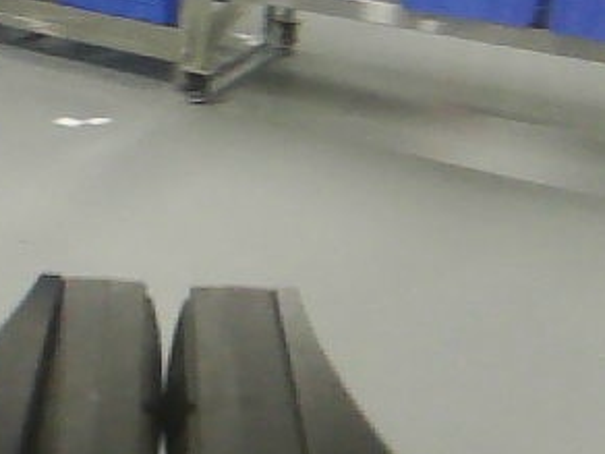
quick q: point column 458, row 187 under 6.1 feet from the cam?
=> no
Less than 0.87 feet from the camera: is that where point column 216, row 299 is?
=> yes
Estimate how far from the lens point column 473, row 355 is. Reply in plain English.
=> Roughly 6.5 feet from the viewpoint.
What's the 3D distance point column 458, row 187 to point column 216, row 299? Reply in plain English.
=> Somewhere around 7.8 feet.
